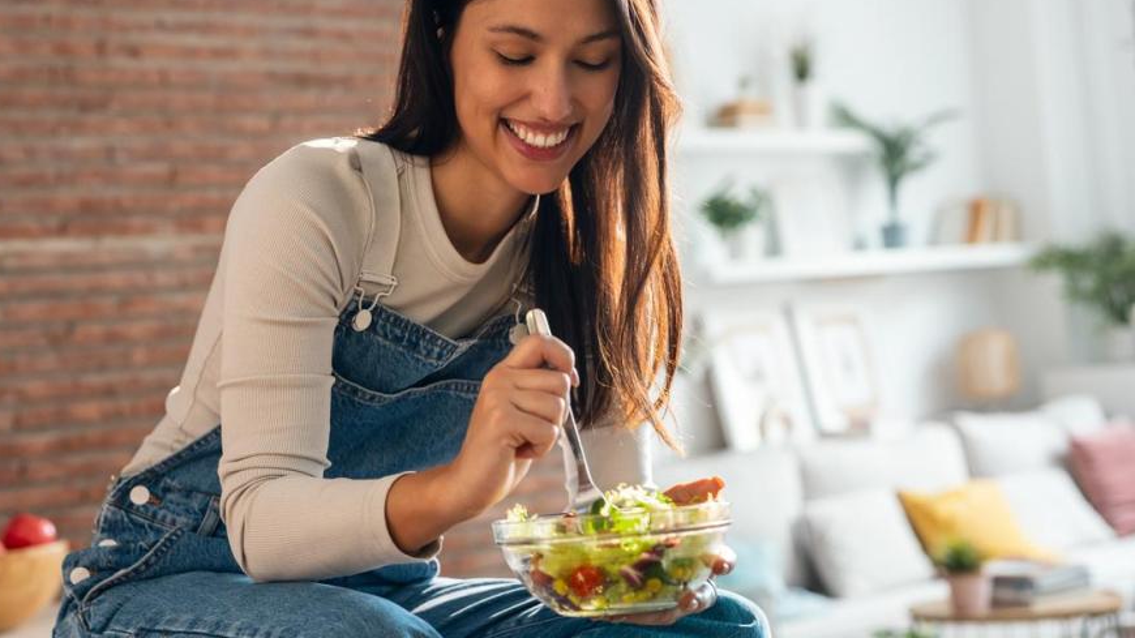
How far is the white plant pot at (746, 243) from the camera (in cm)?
591.4
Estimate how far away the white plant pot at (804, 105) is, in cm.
625.8
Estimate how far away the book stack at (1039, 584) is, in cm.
496.5
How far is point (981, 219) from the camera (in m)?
6.914
